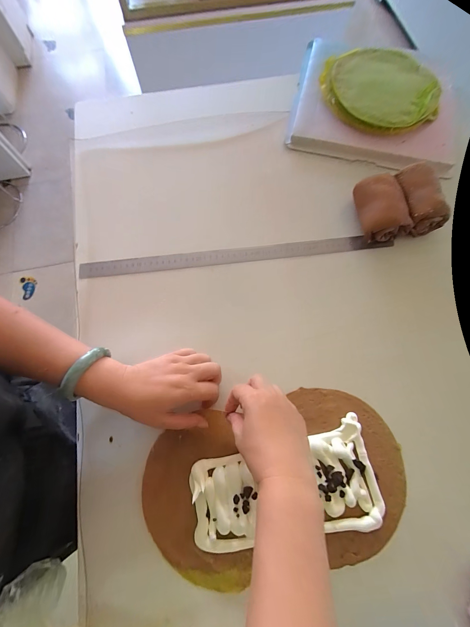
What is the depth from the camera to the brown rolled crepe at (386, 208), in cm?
42.3
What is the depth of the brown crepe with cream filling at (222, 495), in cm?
32.8
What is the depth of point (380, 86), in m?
0.478
